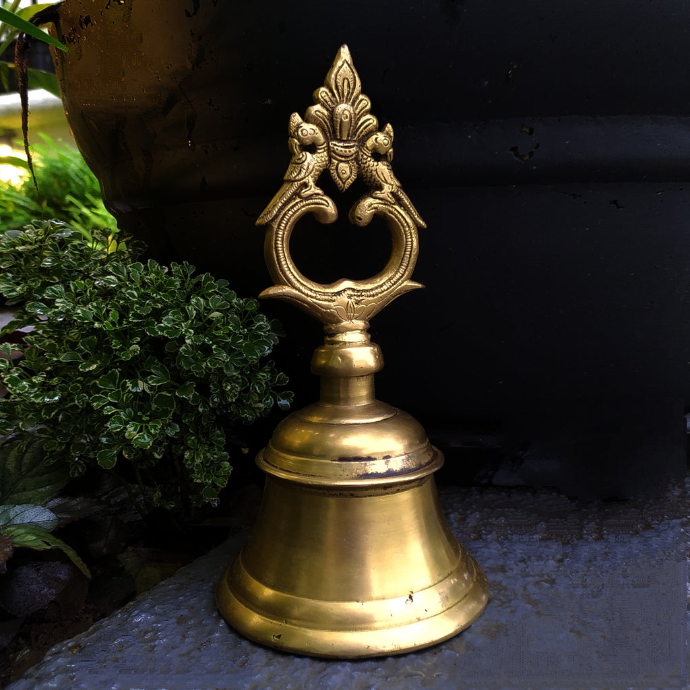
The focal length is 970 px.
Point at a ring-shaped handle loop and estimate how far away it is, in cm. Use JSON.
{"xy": [342, 290], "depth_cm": 35.5}
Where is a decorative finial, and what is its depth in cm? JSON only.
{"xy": [346, 162], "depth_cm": 35.7}
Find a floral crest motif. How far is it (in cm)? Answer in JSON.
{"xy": [342, 117], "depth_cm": 35.1}
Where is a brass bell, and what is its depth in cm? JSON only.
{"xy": [348, 443], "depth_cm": 34.4}
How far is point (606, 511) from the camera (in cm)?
43.4
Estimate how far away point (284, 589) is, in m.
0.343
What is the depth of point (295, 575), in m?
0.344
